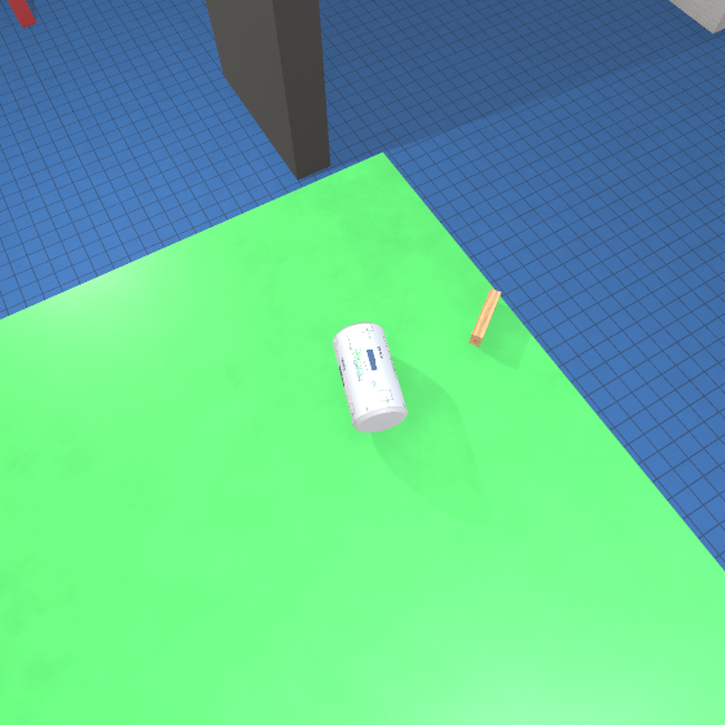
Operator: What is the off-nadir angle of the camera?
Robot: Approx. 27 deg.
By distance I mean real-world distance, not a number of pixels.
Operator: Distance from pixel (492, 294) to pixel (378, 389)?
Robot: Approx. 22 cm.
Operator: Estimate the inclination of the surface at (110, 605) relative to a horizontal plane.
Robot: Approx. 0 deg.
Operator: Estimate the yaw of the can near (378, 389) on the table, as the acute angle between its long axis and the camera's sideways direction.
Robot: Approx. 76 deg.
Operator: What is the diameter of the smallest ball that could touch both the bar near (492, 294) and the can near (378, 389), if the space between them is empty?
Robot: Approx. 11 cm.
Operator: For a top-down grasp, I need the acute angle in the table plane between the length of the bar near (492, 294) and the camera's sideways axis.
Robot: Approx. 66 deg.
